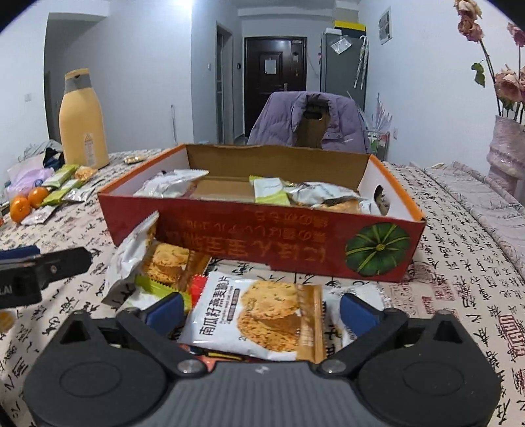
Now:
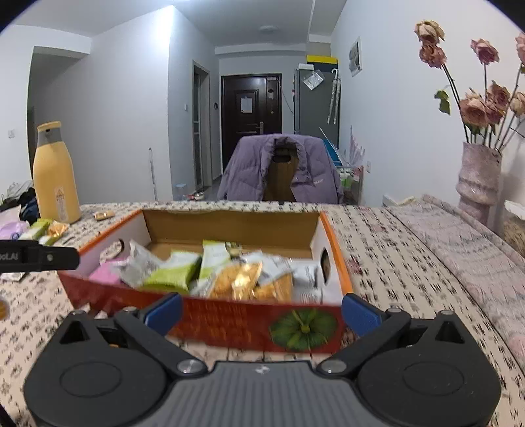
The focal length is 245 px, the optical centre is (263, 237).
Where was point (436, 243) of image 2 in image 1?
[471, 203]
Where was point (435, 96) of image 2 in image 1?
[472, 67]
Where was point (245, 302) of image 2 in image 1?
[329, 211]
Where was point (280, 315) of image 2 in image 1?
[360, 230]
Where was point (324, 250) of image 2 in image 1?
[377, 187]
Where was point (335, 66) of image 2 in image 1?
[363, 33]
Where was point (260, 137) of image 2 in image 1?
[291, 93]
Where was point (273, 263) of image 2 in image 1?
[336, 188]
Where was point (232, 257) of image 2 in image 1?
[286, 186]
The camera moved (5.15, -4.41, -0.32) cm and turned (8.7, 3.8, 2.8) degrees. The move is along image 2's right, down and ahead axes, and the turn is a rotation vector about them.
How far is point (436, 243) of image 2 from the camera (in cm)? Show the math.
Match in image 1: (471, 203)
Lens distortion: too large to triangulate
Depth ~ 40.0 cm
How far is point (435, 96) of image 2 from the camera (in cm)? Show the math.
Match in image 1: (472, 67)
Lens distortion: too large to triangulate
Depth ~ 40.4 cm
